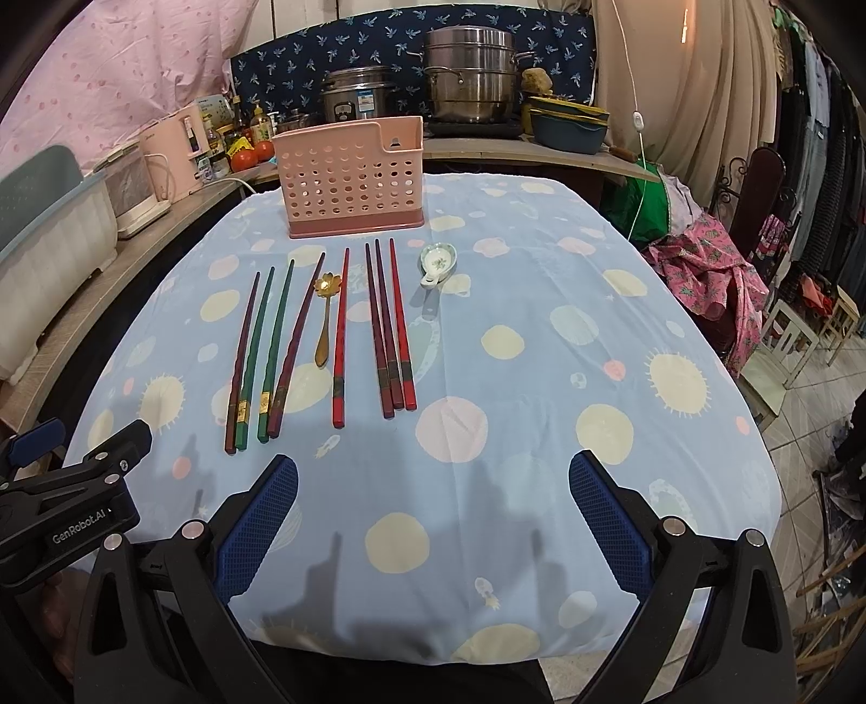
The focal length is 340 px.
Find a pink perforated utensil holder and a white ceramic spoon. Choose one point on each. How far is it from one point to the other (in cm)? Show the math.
Pink perforated utensil holder: pixel (352, 182), depth: about 35.8 cm
White ceramic spoon: pixel (436, 263), depth: about 33.9 cm
Gap in the image plane: about 15.5 cm
Depth gap = 35.8 - 33.9 = 1.9 cm
Straight-line distance = sqrt(gap in the image plane^2 + depth gap^2) = sqrt(15.5^2 + 1.9^2) = 15.6 cm
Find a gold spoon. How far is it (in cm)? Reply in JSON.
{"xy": [325, 320], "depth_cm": 28.6}
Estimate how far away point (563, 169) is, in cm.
75.4
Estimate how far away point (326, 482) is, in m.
0.185
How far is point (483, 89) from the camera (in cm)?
69.7
